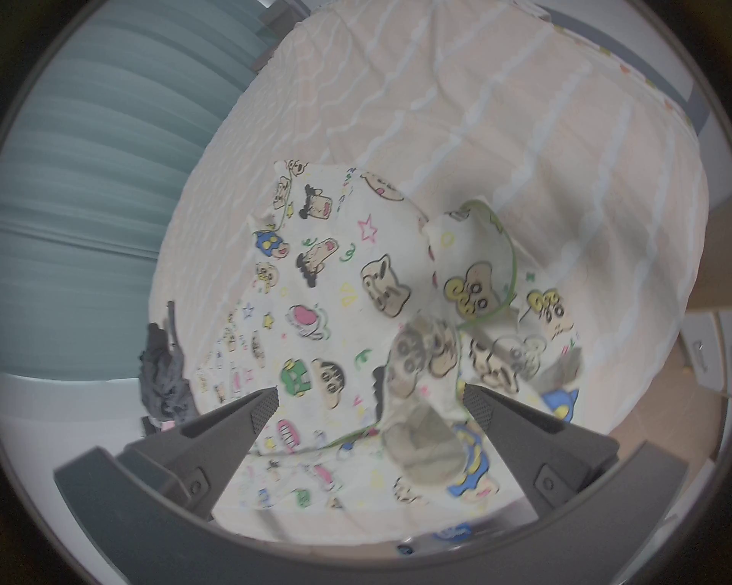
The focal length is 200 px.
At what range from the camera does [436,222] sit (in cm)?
14.8

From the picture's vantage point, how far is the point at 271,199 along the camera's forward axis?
28.6 cm

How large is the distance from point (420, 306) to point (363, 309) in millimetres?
55

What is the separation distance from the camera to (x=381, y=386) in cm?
16.7

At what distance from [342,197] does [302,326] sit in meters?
0.15

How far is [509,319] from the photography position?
0.13 metres

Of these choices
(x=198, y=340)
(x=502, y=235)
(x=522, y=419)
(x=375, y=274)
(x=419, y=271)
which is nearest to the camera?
(x=522, y=419)

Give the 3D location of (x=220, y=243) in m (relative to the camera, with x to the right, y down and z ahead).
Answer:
(-0.319, -0.108, 0.367)

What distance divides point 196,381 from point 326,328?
473 mm

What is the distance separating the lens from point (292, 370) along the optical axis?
0.23 meters

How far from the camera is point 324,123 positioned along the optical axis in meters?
0.25

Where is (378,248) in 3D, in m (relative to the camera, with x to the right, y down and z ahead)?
(0.011, -0.039, 0.172)

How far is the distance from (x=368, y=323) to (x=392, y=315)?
27mm

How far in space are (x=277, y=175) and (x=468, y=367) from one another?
0.35m

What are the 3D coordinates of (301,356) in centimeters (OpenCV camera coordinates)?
(-7.6, 7.6, 22.2)

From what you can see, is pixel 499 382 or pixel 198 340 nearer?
pixel 499 382

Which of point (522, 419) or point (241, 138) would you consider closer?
point (522, 419)

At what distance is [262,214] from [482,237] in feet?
1.04

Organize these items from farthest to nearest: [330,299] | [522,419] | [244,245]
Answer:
[244,245]
[330,299]
[522,419]

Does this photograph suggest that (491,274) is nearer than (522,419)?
No

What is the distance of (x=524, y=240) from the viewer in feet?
0.44

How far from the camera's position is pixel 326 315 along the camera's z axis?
20.9 cm

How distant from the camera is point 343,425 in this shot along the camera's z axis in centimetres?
18.3
